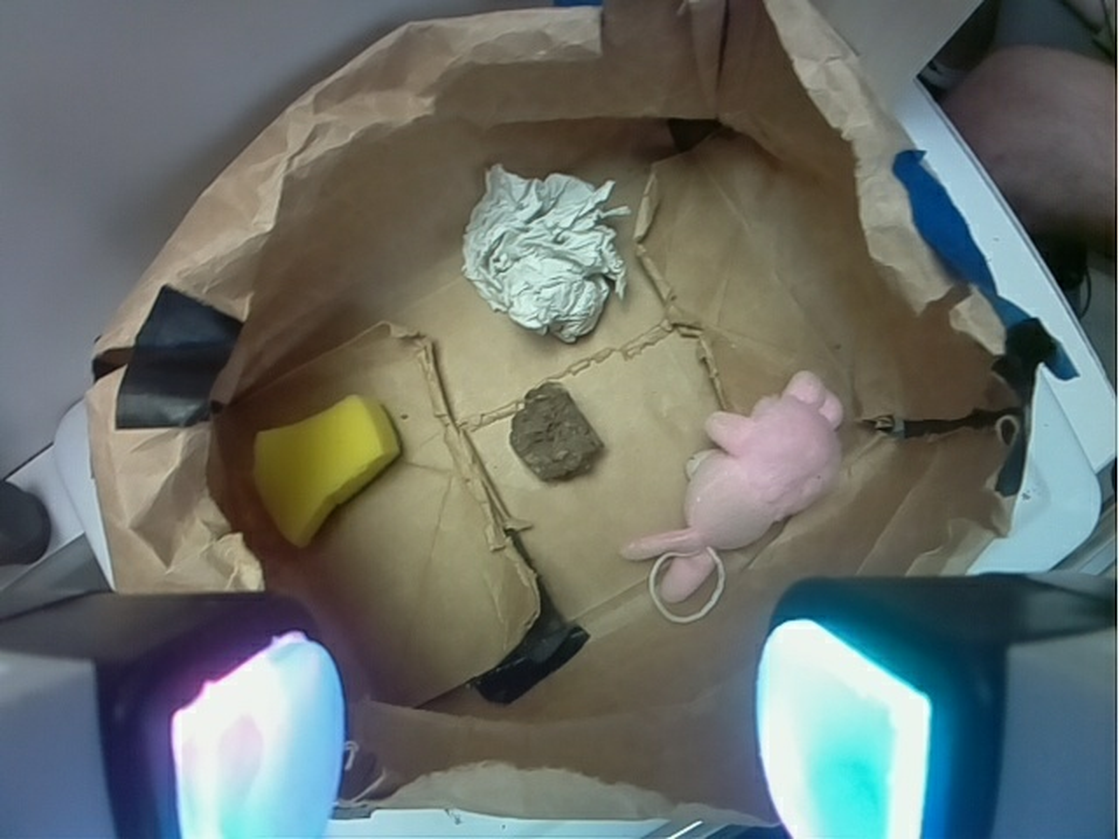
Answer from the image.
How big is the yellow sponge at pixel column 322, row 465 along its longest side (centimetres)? 6.0 cm
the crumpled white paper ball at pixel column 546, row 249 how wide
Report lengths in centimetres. 6.8 cm
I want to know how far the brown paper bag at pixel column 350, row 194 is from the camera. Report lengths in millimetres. 213 mm
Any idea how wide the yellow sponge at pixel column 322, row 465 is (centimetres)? 3.7 cm
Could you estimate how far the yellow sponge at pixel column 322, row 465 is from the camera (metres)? 0.218 m
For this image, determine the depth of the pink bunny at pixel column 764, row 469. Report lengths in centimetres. 20.4 cm
